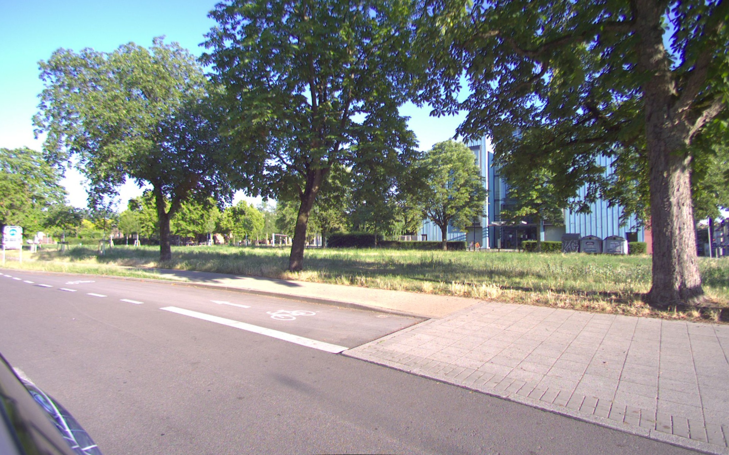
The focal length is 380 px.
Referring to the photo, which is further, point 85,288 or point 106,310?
point 85,288

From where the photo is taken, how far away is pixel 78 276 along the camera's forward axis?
15.2m

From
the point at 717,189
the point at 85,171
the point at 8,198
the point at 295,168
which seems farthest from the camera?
the point at 8,198

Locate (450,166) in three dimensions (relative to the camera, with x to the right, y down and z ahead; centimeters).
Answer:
(800, -511, 3327)

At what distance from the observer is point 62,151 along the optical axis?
1571cm

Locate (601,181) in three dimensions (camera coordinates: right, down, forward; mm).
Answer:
(7751, -1377, 12100)

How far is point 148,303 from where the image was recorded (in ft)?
28.5

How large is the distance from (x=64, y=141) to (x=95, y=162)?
4.88 feet

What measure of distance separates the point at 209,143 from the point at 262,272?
860 centimetres

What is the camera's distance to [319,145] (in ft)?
35.8

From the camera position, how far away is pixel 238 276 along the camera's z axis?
1325cm

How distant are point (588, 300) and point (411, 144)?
7156 mm

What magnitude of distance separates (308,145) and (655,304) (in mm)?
8672

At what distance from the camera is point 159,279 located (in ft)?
41.7

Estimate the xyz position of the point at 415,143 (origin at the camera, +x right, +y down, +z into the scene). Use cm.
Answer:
(182, -257, 1213)

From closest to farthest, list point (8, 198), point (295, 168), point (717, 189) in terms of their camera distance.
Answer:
point (717, 189) < point (295, 168) < point (8, 198)

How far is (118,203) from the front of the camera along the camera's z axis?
25875 mm

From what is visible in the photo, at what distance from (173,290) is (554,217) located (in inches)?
1142

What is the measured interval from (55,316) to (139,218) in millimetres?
80212

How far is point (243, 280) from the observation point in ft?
39.6

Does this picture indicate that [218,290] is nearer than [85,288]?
Yes

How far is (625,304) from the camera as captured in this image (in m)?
6.69
